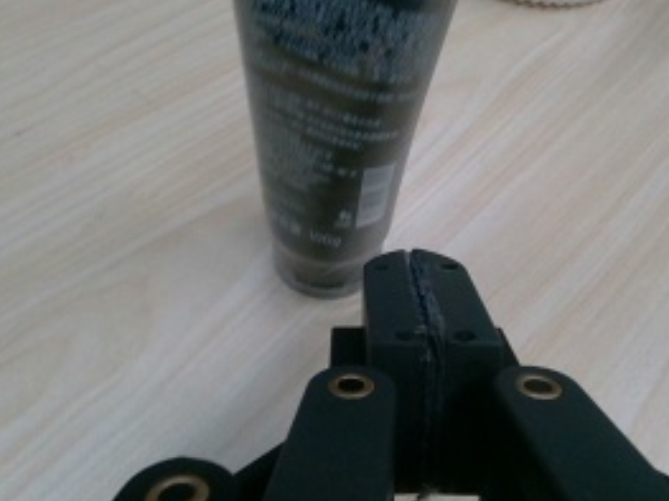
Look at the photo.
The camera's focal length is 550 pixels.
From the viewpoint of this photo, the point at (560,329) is 18.4 centimetres away.
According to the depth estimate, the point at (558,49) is 27.8 centimetres from the camera.
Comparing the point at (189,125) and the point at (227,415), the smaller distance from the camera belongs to the point at (227,415).
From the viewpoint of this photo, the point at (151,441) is 15.8 centimetres away.
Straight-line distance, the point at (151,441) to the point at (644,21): 32.0 centimetres.
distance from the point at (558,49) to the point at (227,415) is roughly 23.9 centimetres
